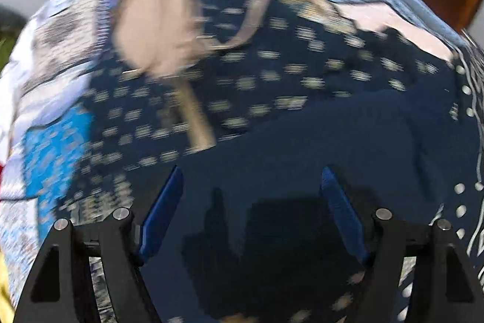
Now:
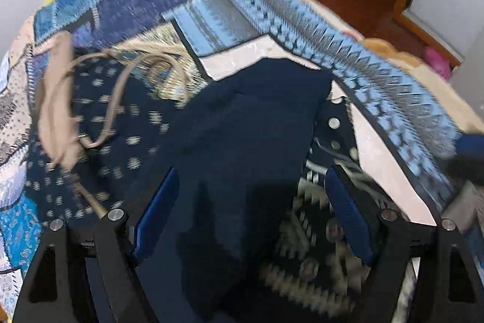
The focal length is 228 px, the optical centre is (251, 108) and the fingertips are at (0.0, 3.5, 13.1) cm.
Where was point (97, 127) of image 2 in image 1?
[224, 33]
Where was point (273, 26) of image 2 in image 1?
out of view
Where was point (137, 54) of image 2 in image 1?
out of view
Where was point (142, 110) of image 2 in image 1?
[288, 25]
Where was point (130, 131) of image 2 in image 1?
[265, 45]
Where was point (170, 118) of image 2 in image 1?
[323, 37]
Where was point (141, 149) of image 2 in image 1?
[278, 64]
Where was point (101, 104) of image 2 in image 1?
[227, 15]
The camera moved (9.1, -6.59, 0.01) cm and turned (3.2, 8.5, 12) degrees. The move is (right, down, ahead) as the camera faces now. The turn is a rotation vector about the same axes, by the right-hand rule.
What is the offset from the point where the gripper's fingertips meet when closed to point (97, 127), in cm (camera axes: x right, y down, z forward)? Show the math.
In image 1: (224, 33)
Lens distortion: too large to triangulate
Estimated depth ≈ 18.9 cm
Right of the camera ≈ -15.4 cm
Down from the camera ≈ 1.9 cm
From the fingertips = (right, down, depth) - fingertips = (-15.4, 1.9, 18.9) - (0.0, 3.5, 13.1) = (-15.4, -1.6, 5.8) cm
Would the fingertips close on that exact spot? no
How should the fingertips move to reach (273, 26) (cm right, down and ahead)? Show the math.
In image 1: out of view, so can't triangulate
Estimated depth ≈ 27.7 cm
Right of the camera ≈ 2.8 cm
Down from the camera ≈ -10.4 cm
From the fingertips = (right, down, depth) - fingertips = (2.8, -10.4, 27.7) - (0.0, 3.5, 13.1) = (2.8, -13.9, 14.6) cm
Would the fingertips close on that exact spot? no
